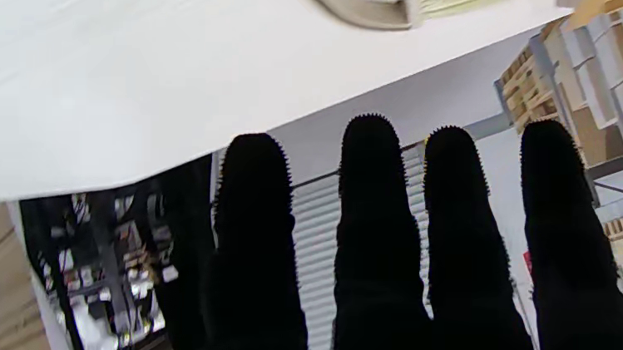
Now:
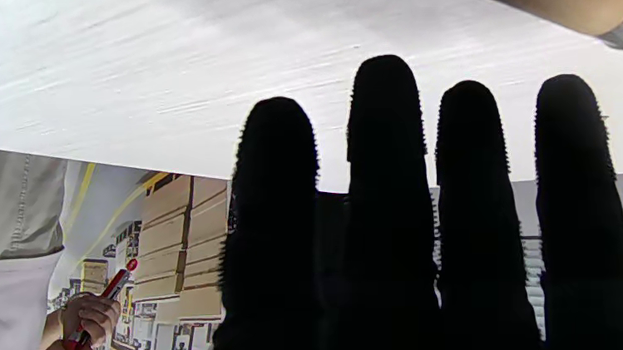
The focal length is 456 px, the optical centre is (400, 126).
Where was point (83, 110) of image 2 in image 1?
out of view
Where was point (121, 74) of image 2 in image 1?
out of view
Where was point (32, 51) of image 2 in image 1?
out of view
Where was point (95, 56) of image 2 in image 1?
out of view
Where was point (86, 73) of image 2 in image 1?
out of view
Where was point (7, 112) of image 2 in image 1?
out of view
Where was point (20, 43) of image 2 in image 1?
out of view
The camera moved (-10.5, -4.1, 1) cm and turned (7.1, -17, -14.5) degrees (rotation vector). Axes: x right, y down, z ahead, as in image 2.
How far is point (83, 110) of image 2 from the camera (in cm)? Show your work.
Same point in image 1: out of view, so can't triangulate
Depth by eye ≈ 25.2 cm
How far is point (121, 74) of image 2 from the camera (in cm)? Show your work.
Same point in image 1: out of view, so can't triangulate
Depth by eye ≈ 20.2 cm
